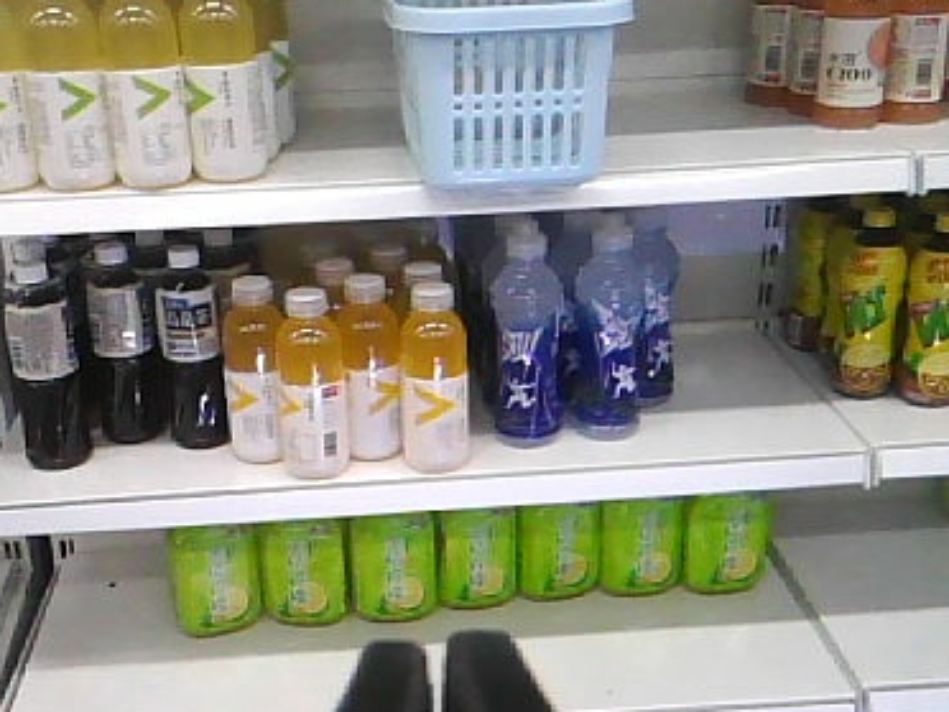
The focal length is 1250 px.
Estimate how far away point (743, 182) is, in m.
1.040
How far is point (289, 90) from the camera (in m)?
1.173
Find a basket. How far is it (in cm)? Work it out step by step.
Pixel: (503, 49)
Edge pixels: (398, 63), (610, 54)
Apparent size = √((610 - 398)² + (63 - 54)²) = 212 px
Actual size ≈ 16.1 cm
Depth = focal length · actual size / apparent size = 1250 · 16.1 / 212 = 94.9 cm
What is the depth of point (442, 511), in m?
1.277
